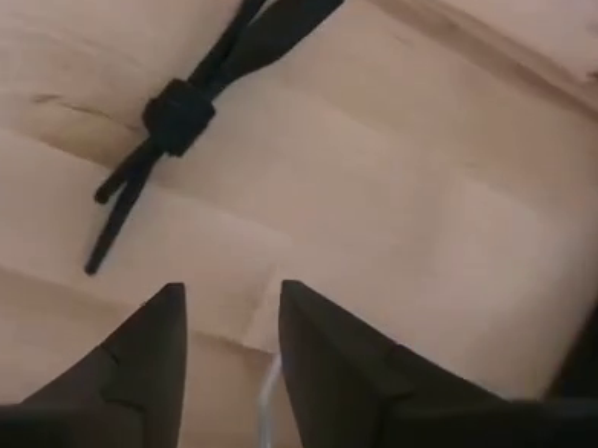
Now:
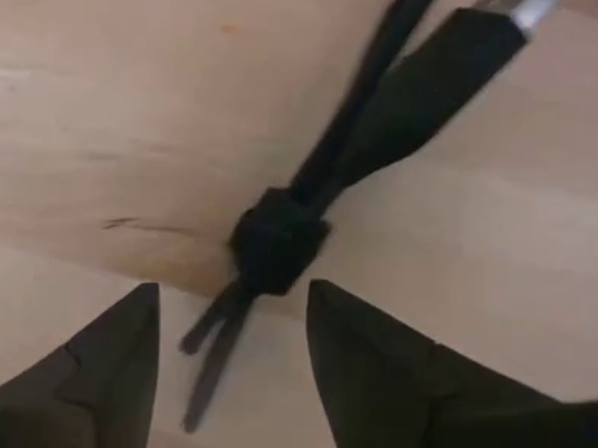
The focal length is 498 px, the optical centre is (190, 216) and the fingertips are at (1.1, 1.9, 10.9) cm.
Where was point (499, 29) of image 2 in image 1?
out of view
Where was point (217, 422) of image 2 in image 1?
[114, 267]
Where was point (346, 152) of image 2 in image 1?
[229, 58]
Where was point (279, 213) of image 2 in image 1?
[182, 95]
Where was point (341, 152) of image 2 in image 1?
[226, 57]
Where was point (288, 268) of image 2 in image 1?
[186, 134]
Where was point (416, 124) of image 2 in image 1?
[275, 44]
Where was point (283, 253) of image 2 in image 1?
[181, 124]
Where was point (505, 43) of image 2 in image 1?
out of view
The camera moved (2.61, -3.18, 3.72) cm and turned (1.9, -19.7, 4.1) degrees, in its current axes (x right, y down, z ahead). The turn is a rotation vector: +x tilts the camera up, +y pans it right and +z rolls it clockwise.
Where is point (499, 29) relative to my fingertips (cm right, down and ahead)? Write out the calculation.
In image 1: out of view, so can't triangulate
Depth ~ 9.0 cm
Right of the camera = (x - centre x) * depth / focal length = (499 - 190) * 9.0 / 498 = 5.6 cm
Down from the camera = (y - centre y) * depth / focal length = (29 - 216) * 9.0 / 498 = -3.4 cm
Offset = (right, down, depth) - fingertips = (5.6, -3.4, 9.0) - (1.1, 1.9, 10.9) = (4.5, -5.3, -1.9) cm
Between the fingers? no
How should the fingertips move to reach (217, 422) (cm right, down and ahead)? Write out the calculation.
In image 1: (114, 267)
Lens distortion: small
Corrected for the turn = (114, 267) rotated by (-1.9, 19.7, -4.1) degrees = (291, 284)
Parallax in y = 284 - 422 = -138 px
Pixels from centre = 284 - 216 = 68 px
Depth = (focal length * move down - pixels from centre * move ahead) / parallax = (498 * (-3.18) - 68 * 3.72) / (-138) = (-1583.64 - 252.96) / (-138) = -1836.6 / (-138) = 13.3 cm
Right of the camera = (x - centre x) * depth / focal length = (217 - 190) * 13.3 / 498 = 0.7 cm
Down from the camera = (y - centre y) * depth / focal length = (422 - 216) * 13.3 / 498 = 5.5 cm
Offset = (right, down, depth) - fingertips = (0.7, 5.5, 13.3) - (1.1, 1.9, 10.9) = (-0.4, 3.6, 2.4) cm
Between the fingers? no
